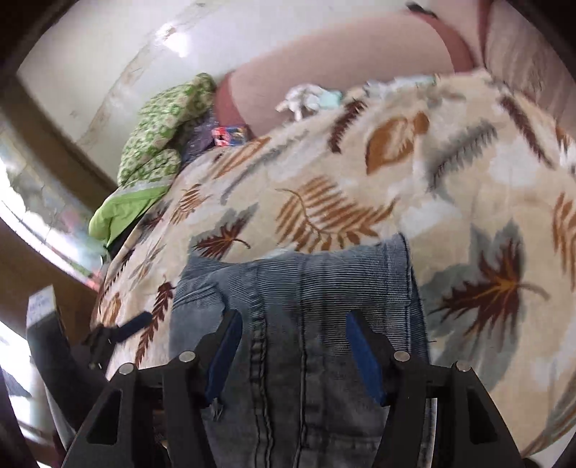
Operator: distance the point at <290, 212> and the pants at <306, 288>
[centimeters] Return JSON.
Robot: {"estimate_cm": 16.8}
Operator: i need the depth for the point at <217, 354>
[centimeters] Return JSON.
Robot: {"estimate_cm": 7.8}
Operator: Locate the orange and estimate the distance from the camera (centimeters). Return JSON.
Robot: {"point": null, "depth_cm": null}
